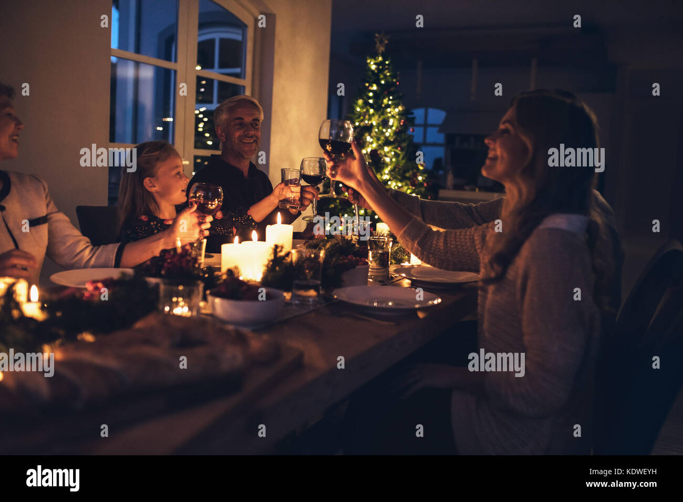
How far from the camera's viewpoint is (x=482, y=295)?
140cm

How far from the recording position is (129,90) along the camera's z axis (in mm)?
3873

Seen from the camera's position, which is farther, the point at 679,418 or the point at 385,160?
the point at 385,160

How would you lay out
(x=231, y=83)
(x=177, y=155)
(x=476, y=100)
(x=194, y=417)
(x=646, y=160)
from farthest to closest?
(x=476, y=100)
(x=646, y=160)
(x=231, y=83)
(x=177, y=155)
(x=194, y=417)

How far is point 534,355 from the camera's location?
1127 mm

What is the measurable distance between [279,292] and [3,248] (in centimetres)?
111

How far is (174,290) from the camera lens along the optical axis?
43.1 inches

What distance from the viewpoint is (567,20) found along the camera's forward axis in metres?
6.69

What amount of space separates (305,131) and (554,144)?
14.1ft

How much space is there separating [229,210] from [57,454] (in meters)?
2.20

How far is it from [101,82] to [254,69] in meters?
1.80

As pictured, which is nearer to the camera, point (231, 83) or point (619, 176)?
point (231, 83)

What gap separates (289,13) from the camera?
4887mm

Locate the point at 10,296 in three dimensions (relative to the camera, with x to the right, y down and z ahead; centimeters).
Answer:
(-52, 7, 88)

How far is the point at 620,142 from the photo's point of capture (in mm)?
8539

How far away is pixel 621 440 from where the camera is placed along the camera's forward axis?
1.29 meters

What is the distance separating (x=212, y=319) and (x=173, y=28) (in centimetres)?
353

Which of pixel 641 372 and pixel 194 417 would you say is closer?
pixel 194 417

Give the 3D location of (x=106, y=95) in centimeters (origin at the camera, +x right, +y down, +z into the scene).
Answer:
(-134, -89, 321)

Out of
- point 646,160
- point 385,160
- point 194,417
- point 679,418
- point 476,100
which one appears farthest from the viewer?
point 476,100

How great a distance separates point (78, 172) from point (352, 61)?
7742 mm

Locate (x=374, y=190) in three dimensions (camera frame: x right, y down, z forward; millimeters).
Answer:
(103, -189, 1761)

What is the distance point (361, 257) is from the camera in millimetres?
1720
